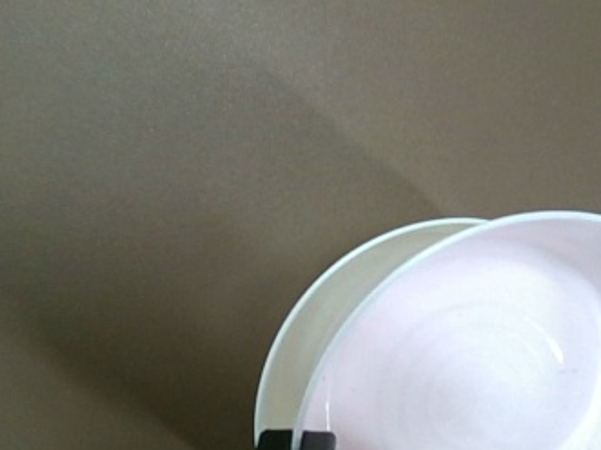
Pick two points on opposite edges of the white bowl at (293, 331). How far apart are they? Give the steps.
Real size: about 8.5 cm
Edge pixels: (254, 408), (426, 221)
Size in pixels = sqrt((426 - 254)^2 + (408 - 221)^2) = 254 px
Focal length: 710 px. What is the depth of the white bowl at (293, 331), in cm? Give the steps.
Depth = focal length * real size / size in pixels = 710 * 8.5 / 254 = 23.8 cm
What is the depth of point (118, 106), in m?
0.225
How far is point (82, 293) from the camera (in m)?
0.229
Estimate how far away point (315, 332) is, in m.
0.209
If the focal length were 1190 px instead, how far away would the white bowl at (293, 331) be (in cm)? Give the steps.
Depth = focal length * real size / size in pixels = 1190 * 8.5 / 254 = 39.8 cm
